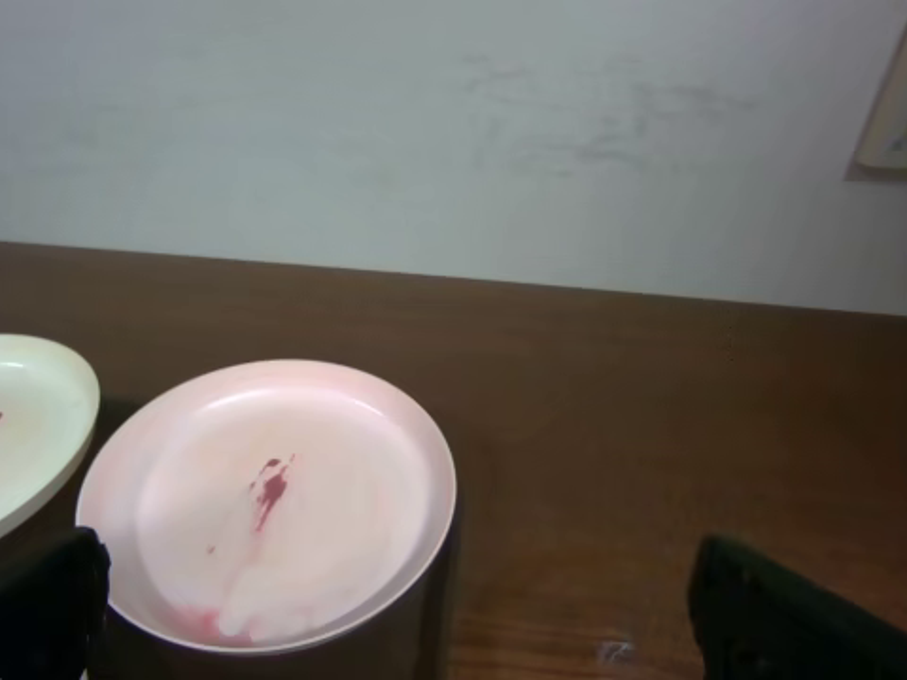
[request] what depth is the plate @ (269, 501) at
Roughly is fine.
[reply] 32 cm
[request] How far do the fingertips need to slide left or right to match up with the plate @ (269, 501)? Roughly is fine.
[reply] left 7 cm
